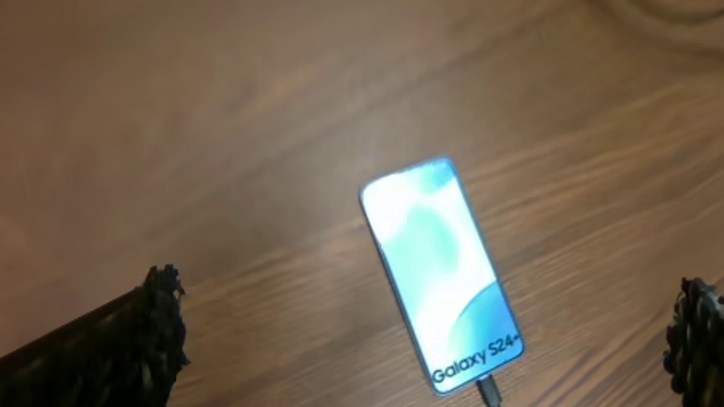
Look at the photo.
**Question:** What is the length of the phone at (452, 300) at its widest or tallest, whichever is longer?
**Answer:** Around 15.9 cm.

